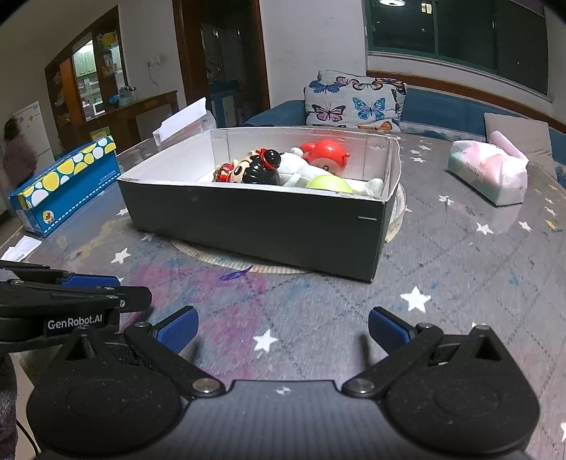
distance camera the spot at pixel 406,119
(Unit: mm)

About 1543 millimetres

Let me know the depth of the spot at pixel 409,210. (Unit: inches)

About 11 inches

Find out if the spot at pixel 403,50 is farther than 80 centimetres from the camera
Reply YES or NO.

YES

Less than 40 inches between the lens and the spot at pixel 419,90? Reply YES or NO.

NO

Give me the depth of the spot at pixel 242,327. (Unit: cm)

About 18 centimetres

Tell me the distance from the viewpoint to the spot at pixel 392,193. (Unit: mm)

About 167 millimetres

